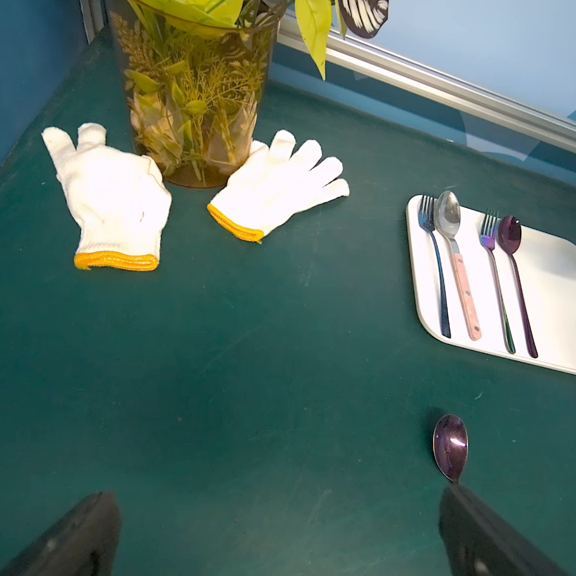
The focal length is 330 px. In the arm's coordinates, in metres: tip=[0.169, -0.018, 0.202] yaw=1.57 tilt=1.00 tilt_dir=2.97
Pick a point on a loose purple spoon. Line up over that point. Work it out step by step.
Loose purple spoon: at (449, 449)
Going straight down, the gripper lands at: (217, 490)
Gap right in the image: about 0.204 m
Gap up in the image: about 0.030 m
Image right, in the arm's axes = (cos(yaw), sin(yaw)) = (cos(1.57), sin(1.57)) = (0.001, 1.000)
Image up, in the arm's axes = (-sin(yaw), cos(yaw)) = (-1.000, 0.001)
Move = gap right * image right + gap up * image up = 0.204 * (0.001, 1.000) + 0.030 * (-1.000, 0.001) = (-0.030, 0.204) m
New position = tip + move = (0.169, -0.018) + (-0.030, 0.204) = (0.139, 0.186) m
Length of the move = sqrt((-0.030)^2 + 0.204^2) = 0.206 m
Lined up already (within 0.02 m)? 0.206 >= 0.02, so no
